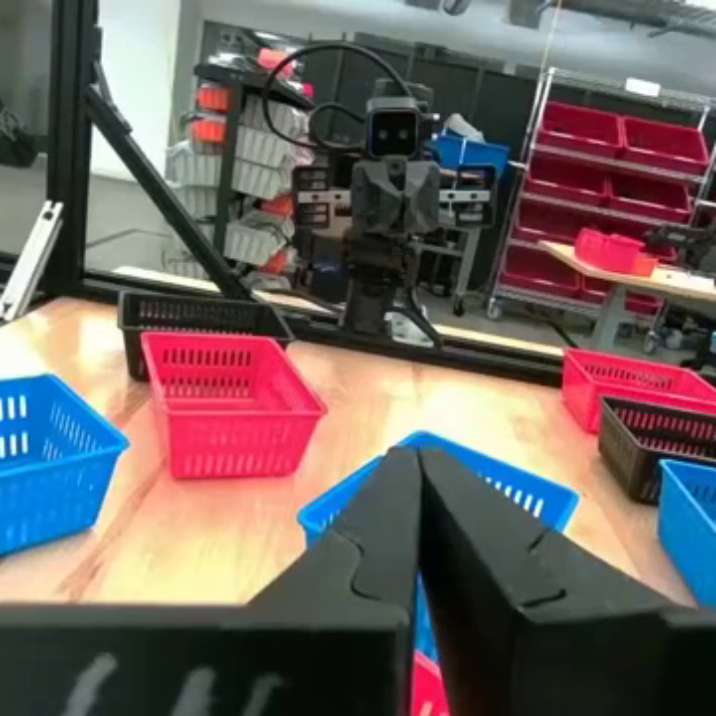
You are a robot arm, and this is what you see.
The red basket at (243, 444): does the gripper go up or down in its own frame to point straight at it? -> Down
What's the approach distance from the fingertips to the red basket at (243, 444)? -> 11.2 inches
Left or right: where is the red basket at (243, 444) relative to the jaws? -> Left
